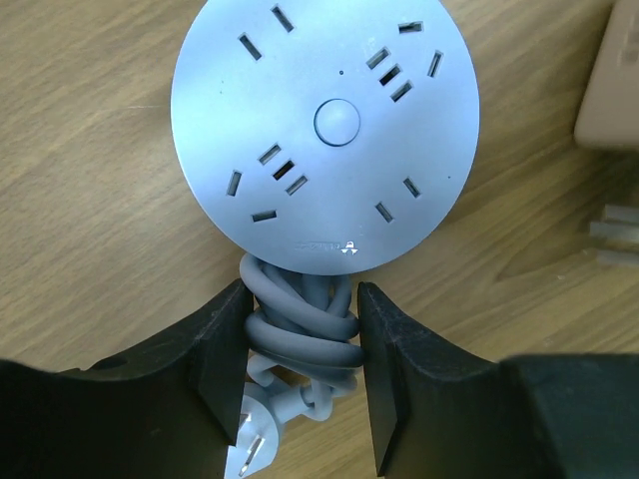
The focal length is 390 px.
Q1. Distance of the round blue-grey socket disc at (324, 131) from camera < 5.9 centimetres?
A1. No

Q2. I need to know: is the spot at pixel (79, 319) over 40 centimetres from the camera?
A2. No

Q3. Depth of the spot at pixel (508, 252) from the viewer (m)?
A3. About 0.180 metres

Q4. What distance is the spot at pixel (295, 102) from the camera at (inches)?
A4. About 4.7 inches

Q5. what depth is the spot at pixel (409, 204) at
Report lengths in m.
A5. About 0.133 metres

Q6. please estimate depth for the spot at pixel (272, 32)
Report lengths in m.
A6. About 0.114 metres

